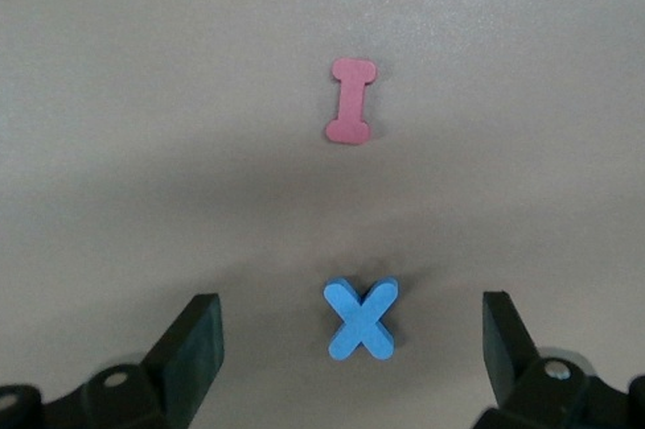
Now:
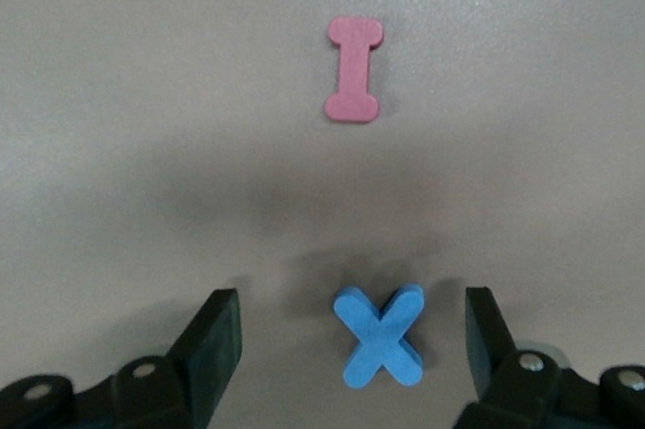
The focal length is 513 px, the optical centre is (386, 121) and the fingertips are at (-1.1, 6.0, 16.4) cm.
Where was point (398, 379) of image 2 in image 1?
[373, 354]
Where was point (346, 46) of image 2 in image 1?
[346, 82]
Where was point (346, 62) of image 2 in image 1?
[345, 95]
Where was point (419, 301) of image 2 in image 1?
[394, 291]
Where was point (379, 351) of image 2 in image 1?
[359, 331]
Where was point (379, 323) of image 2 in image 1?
[360, 308]
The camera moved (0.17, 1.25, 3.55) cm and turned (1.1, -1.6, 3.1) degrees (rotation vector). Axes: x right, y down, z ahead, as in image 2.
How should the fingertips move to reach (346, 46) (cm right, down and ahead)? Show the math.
In image 1: (346, 82)
Lens distortion: small
With the camera's turn undone = (346, 82) rotated by (-1.1, 1.6, -3.1) degrees = (359, 94)
Shift in y = 94 − 46 = 48 px
Pixels from centre = 94 − 121 = -27 px
Depth = (focal length × move down − pixels from centre × move ahead) / shift = (513 × 1.25 − (-27) × 3.55) / 48 = (641.25 − (-95.85)) / 48 = 737.1 / 48 = 15.4 cm
Right of the camera = (x − centre x) × depth / focal length = (346 − 386) × 15.4 / 513 = -1.2 cm
Down from the camera = (y − centre y) × depth / focal length = (46 − 121) × 15.4 / 513 = -2.3 cm
From the fingertips = (right, down, depth) − fingertips = (-1.2, -2.3, 15.4) − (-1.1, 6.0, 16.4) = (-0.1, -8.3, -1.0) cm
Between the fingers? no
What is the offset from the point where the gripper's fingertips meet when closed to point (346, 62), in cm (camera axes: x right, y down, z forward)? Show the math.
In image 1: (345, 95)
Lens distortion: small
With the camera's turn undone = (345, 95) rotated by (-1.1, 1.6, -3.1) degrees = (358, 107)
Shift in y = 107 − 62 = 45 px
Pixels from centre = 107 − 121 = -14 px
Depth = (focal length × move down − pixels from centre × move ahead) / shift = (513 × 1.25 − (-14) × 3.55) / 45 = (641.25 − (-49.7)) / 45 = 690.95 / 45 = 15.4 cm
Right of the camera = (x − centre x) × depth / focal length = (346 − 386) × 15.4 / 513 = -1.2 cm
Down from the camera = (y − centre y) × depth / focal length = (62 − 121) × 15.4 / 513 = -1.8 cm
From the fingertips = (right, down, depth) − fingertips = (-1.2, -1.8, 15.4) − (-1.1, 6.0, 16.4) = (-0.1, -7.8, -1.0) cm
Between the fingers? no
